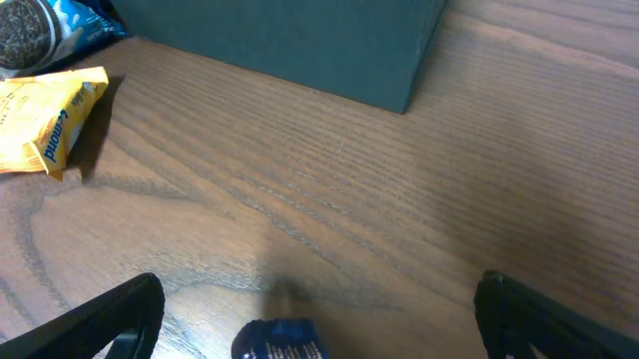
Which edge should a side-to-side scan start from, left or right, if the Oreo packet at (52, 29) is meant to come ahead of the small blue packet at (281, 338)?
Left.
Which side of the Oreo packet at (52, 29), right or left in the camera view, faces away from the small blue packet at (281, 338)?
Left.
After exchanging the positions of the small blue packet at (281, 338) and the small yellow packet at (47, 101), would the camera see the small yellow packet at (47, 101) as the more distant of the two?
No.
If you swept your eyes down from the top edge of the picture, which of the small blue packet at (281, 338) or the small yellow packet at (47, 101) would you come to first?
The small yellow packet.
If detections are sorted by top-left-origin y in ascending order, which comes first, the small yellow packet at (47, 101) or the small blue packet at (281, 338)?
The small yellow packet.
